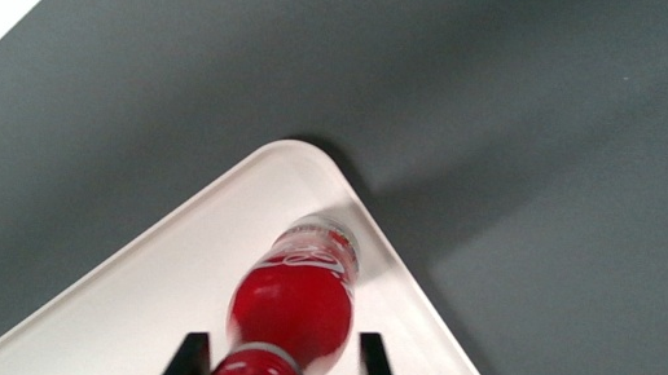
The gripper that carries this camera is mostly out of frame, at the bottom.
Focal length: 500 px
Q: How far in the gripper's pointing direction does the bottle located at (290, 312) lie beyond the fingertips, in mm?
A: 11mm
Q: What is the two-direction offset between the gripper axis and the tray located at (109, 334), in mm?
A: 124mm to the left, 67mm down
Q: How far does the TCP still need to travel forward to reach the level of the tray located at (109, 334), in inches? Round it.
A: 7in
